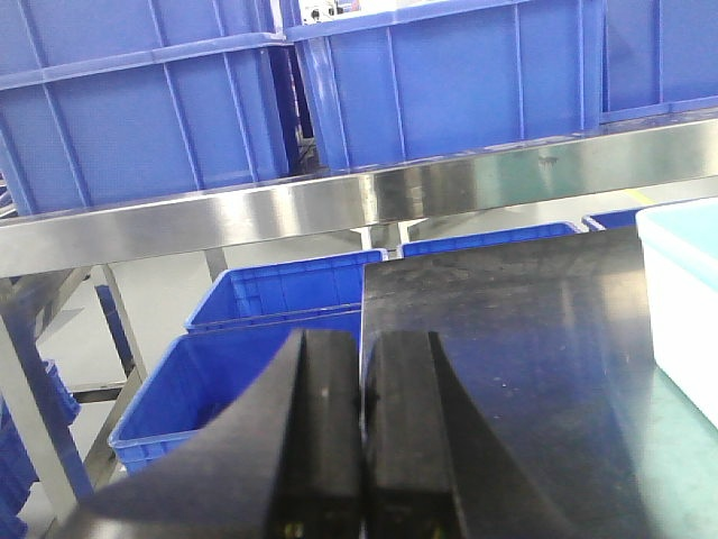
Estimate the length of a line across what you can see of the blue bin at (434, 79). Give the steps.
Actual span ≈ 32.3 cm
Endpoints: (308, 101), (600, 51)
Span in the image = √((600 − 308)² + (101 − 51)²) = 296 px
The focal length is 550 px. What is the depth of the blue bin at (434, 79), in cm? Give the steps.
Distance from the camera = focal length × actual span ÷ span in the image = 550 × 32.3 ÷ 296 = 60.0 cm
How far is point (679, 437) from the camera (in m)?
0.307
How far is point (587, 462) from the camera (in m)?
0.302
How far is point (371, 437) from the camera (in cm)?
8.6
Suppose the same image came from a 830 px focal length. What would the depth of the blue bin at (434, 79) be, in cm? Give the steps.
Distance from the camera = focal length × actual span ÷ span in the image = 830 × 32.3 ÷ 296 = 90.6 cm
